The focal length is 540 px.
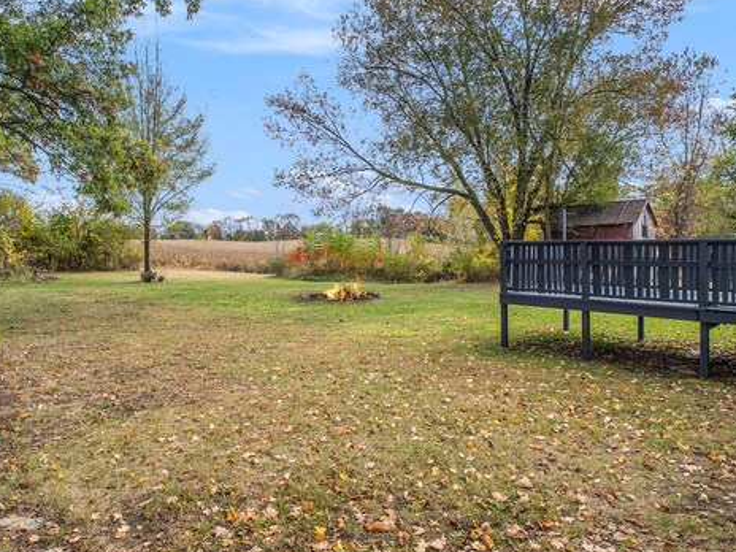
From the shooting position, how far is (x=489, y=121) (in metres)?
14.0

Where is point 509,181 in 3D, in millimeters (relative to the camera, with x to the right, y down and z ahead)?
(4187, -2783, 15802)

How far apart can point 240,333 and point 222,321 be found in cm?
156

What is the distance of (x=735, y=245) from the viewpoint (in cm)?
556

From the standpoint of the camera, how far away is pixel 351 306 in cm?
1212

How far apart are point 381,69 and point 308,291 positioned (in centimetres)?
664

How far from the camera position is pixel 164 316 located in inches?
421

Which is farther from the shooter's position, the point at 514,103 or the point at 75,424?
the point at 514,103

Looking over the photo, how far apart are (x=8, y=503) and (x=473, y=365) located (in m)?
4.75

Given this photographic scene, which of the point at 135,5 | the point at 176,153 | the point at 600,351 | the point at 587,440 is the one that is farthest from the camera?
the point at 176,153

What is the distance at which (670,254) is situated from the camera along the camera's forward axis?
605 cm

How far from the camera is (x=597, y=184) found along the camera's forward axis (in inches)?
588

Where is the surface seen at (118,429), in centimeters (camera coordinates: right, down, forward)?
(-205, 126, 438)

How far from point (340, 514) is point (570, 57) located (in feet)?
45.7

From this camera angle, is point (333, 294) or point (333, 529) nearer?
point (333, 529)

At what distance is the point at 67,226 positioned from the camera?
10.7 meters

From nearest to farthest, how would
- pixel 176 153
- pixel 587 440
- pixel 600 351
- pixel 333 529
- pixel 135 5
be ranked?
pixel 333 529 < pixel 587 440 < pixel 600 351 < pixel 135 5 < pixel 176 153

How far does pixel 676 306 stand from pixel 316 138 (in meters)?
11.6

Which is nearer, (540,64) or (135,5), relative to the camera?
(135,5)

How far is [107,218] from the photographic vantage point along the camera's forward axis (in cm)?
2181

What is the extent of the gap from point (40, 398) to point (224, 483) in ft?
9.55

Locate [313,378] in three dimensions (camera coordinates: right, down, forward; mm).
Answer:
(-601, 1125, 5881)

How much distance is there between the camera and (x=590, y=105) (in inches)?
558
